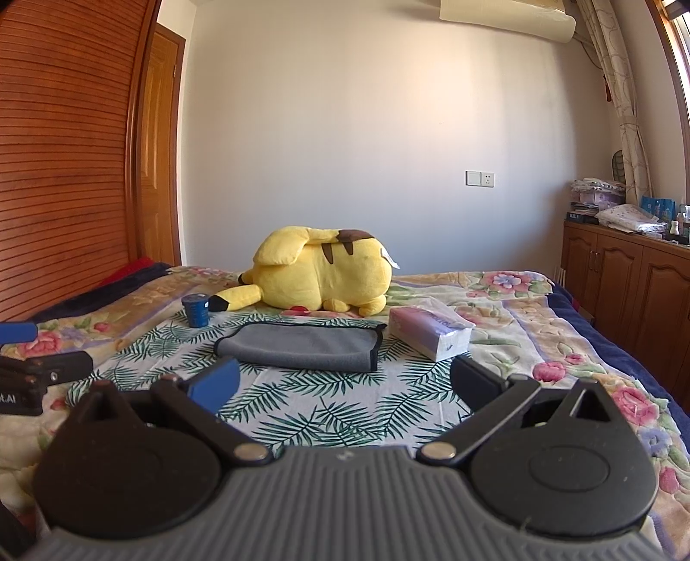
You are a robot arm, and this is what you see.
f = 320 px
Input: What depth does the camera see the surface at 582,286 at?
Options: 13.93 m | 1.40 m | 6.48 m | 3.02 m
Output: 1.40 m
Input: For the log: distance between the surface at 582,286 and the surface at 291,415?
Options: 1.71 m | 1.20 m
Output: 1.71 m
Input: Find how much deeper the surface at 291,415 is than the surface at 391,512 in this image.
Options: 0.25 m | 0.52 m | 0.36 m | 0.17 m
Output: 0.36 m
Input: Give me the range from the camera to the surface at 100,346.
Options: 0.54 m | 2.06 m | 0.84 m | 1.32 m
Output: 0.54 m
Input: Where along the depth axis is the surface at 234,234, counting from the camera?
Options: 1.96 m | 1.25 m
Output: 1.96 m
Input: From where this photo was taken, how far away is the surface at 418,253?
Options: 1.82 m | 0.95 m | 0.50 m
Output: 1.82 m
